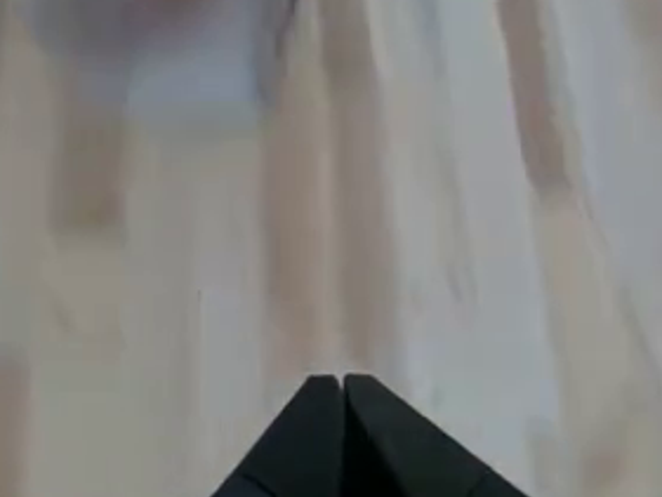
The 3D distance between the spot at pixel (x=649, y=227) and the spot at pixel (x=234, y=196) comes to 26.6 centimetres.
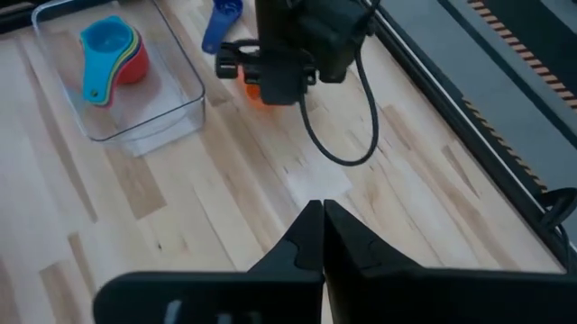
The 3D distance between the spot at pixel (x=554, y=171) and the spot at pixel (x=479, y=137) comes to 147.2 centimetres.
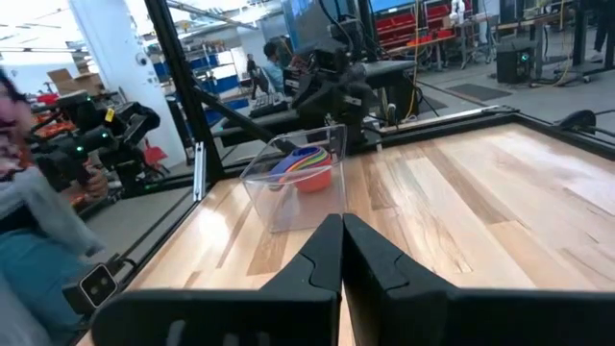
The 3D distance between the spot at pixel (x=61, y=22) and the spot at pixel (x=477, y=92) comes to 575.0 centimetres.
